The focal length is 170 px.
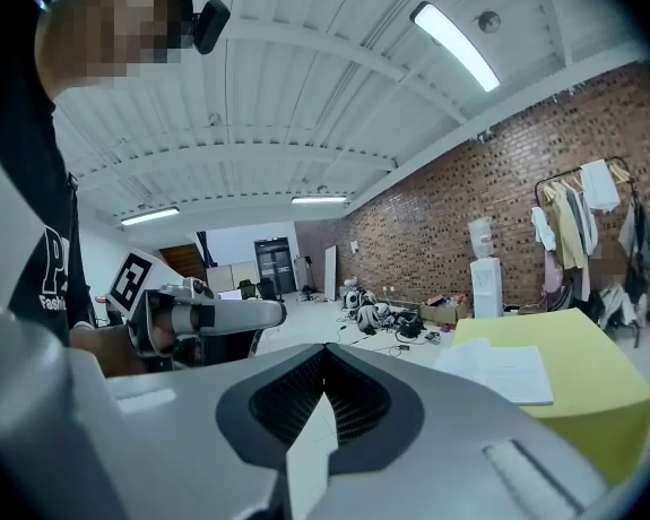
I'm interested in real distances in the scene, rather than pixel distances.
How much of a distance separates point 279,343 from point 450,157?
393.4 centimetres

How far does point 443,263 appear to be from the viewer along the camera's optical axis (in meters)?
2.389

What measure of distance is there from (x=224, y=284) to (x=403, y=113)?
6.415 meters

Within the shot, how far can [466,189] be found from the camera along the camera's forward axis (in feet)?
6.145

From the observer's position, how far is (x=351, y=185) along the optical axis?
3847 millimetres

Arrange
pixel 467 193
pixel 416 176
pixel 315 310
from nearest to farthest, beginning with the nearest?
pixel 467 193
pixel 416 176
pixel 315 310

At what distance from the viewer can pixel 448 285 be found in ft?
7.689

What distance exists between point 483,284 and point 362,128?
2.476m

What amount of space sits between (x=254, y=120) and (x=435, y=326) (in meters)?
3.518

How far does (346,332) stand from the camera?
8.684 feet

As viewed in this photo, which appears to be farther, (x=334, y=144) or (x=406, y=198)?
(x=406, y=198)

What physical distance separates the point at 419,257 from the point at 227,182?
3.676m

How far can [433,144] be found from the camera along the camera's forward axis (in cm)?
211.9

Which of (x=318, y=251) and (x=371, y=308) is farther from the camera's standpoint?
(x=318, y=251)

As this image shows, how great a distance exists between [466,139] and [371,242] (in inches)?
108.46

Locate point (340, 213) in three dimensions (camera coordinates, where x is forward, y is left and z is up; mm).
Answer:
(4733, -446, 1330)

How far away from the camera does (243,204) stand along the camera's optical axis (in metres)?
3.383

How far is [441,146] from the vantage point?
202.1cm

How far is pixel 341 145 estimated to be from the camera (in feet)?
7.746

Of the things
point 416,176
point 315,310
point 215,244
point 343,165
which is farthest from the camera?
point 215,244

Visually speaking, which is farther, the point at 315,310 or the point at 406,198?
the point at 315,310

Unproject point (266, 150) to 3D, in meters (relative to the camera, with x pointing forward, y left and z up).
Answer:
(2.044, 0.799, 1.490)

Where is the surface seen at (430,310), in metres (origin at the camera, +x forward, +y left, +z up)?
(2.151, -1.494, -0.711)
